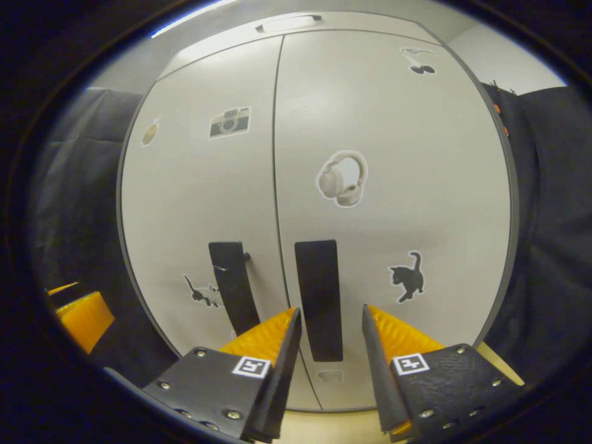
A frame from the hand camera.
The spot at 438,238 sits 13.6 cm from the camera.
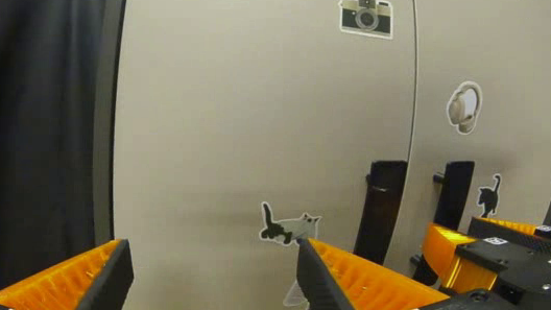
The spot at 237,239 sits 26.8 cm from the camera.
